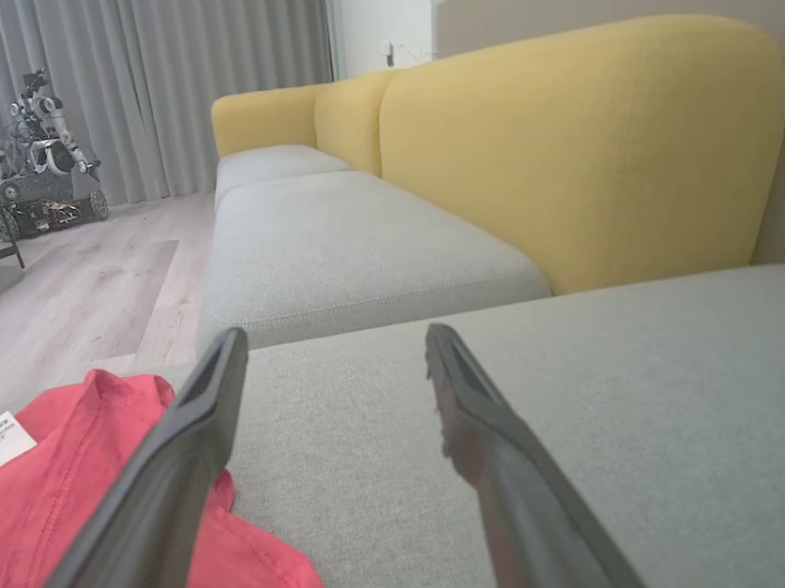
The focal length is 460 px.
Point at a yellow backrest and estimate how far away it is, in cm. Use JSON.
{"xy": [589, 136], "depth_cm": 64.7}
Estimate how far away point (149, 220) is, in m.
2.864
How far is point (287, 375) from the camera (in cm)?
43.1
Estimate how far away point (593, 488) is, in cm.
27.1
